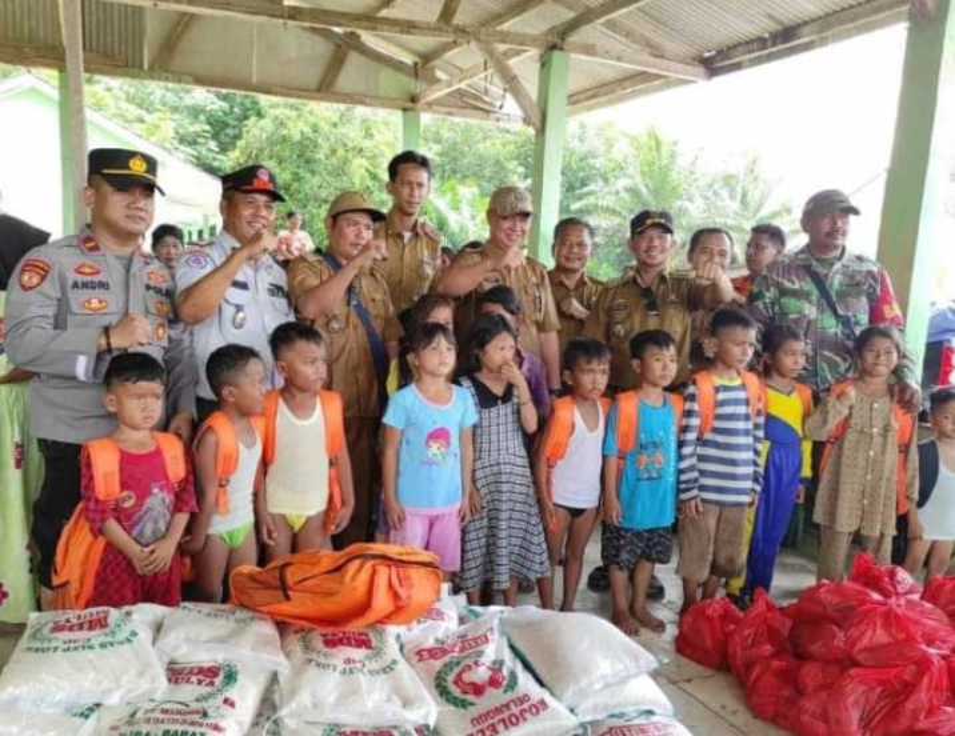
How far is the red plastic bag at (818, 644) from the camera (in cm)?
269.4
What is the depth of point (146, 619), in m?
2.115
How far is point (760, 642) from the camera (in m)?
2.906
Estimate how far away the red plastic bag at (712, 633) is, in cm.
305.9
